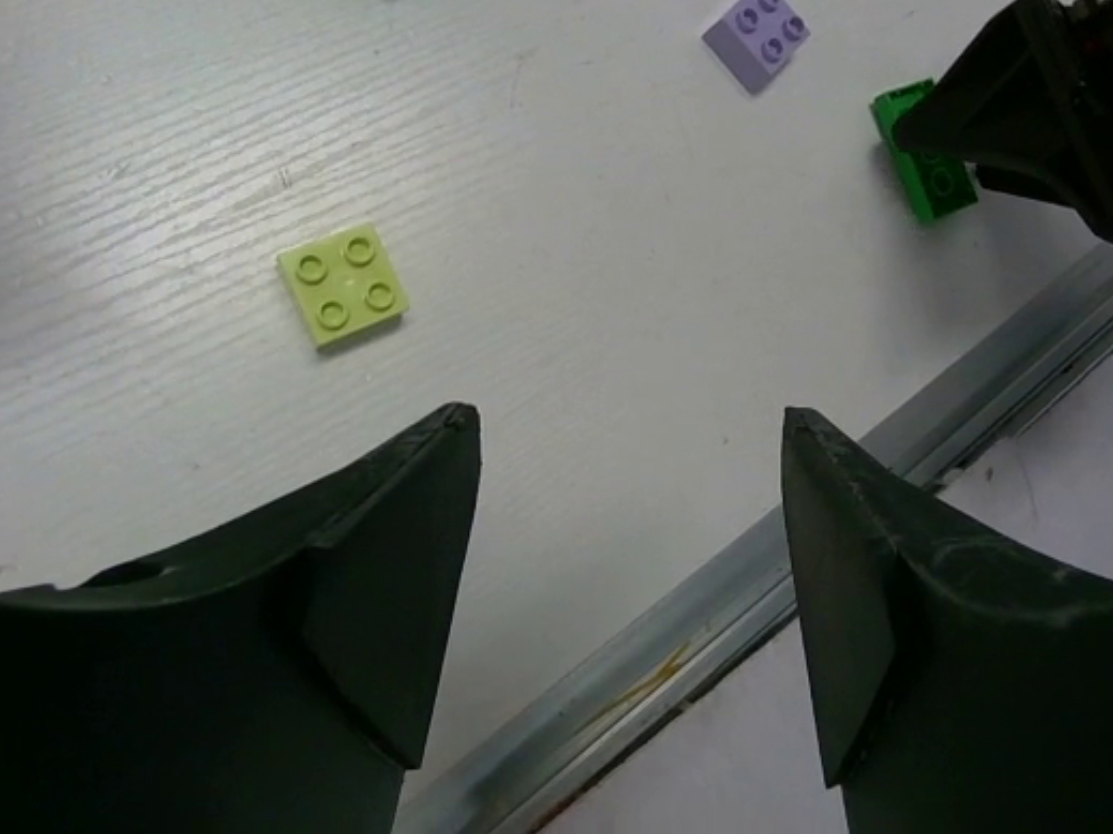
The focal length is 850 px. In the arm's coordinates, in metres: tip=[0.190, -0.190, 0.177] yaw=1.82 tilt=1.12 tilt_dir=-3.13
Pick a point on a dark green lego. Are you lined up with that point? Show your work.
Dark green lego: pixel (938, 183)
Going straight down, the gripper lands at: (435, 452)
Error right in the image ~ 0.225 m
Error up in the image ~ 0.131 m
Image right, in the arm's axes = (cos(yaw), sin(yaw)) = (cos(1.82), sin(1.82)) = (-0.247, 0.969)
Image up, in the arm's axes = (-sin(yaw), cos(yaw)) = (-0.969, -0.247)
Move = error right * image right + error up * image up = 0.225 * (-0.247, 0.969) + 0.131 * (-0.969, -0.247) = (-0.183, 0.186) m
Target = tip + move = (0.190, -0.190) + (-0.183, 0.186) = (0.007, -0.004) m
Distance to move = sqrt((-0.183)**2 + 0.186**2) = 0.261 m
Lined up (within 0.02 m)? 0.261 >= 0.02, so no
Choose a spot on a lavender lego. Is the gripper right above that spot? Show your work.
Lavender lego: pixel (755, 37)
Going straight down, the gripper lands at: (435, 452)
Error right in the image ~ 0.117 m
Error up in the image ~ 0.173 m
Image right, in the arm's axes = (cos(yaw), sin(yaw)) = (cos(1.82), sin(1.82)) = (-0.247, 0.969)
Image up, in the arm's axes = (-sin(yaw), cos(yaw)) = (-0.969, -0.247)
Move = error right * image right + error up * image up = 0.117 * (-0.247, 0.969) + 0.173 * (-0.969, -0.247) = (-0.197, 0.071) m
Target = tip + move = (0.190, -0.190) + (-0.197, 0.071) = (-0.007, -0.119) m
Distance to move = sqrt((-0.197)**2 + 0.071**2) = 0.209 m
Lined up (within 0.02 m)? 0.209 >= 0.02, so no
